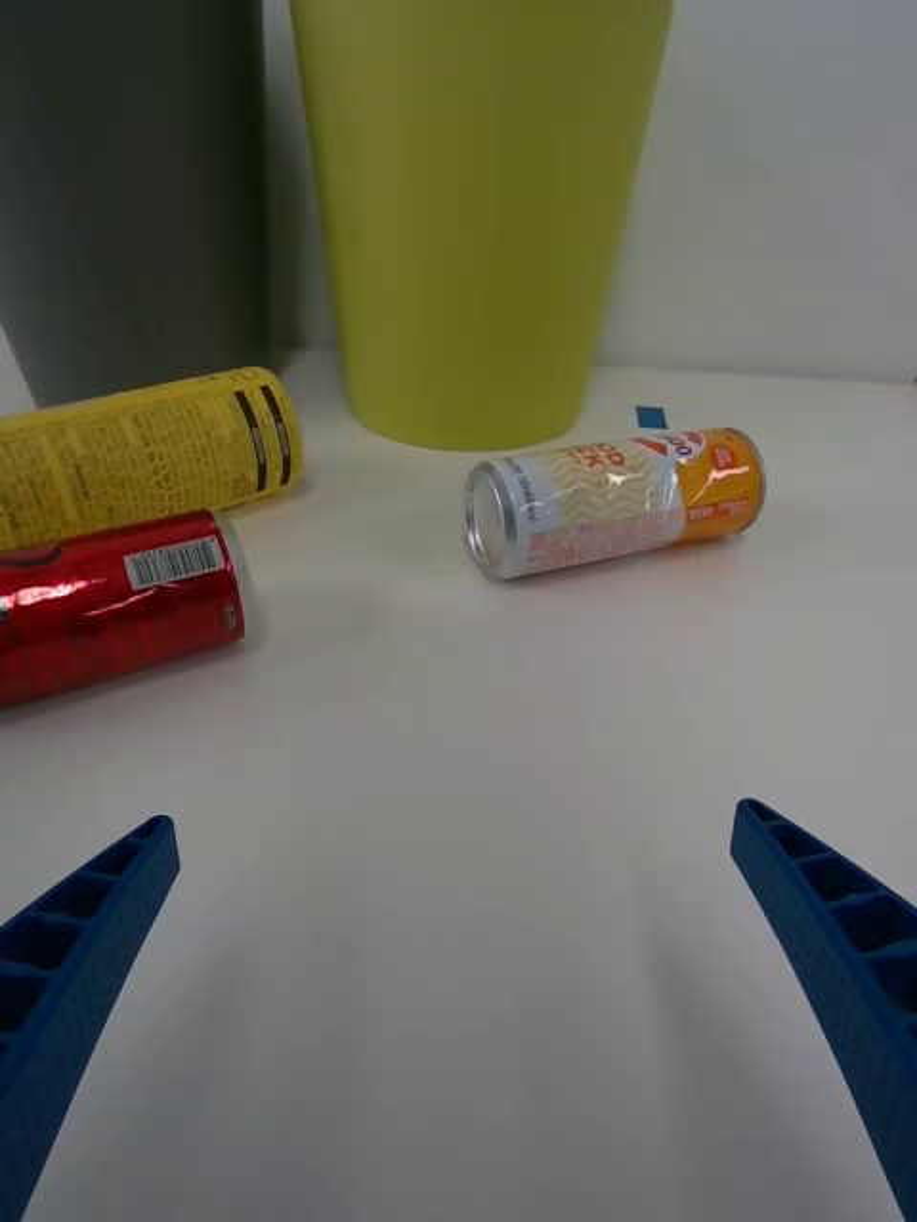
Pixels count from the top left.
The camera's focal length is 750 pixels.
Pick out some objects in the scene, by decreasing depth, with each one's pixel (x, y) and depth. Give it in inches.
dark gray bin: [134, 235]; 15.1 in
yellow can: [226, 440]; 13.7 in
yellow-green bin: [476, 161]; 13.5 in
white and orange can: [577, 505]; 12.5 in
red can: [100, 606]; 9.9 in

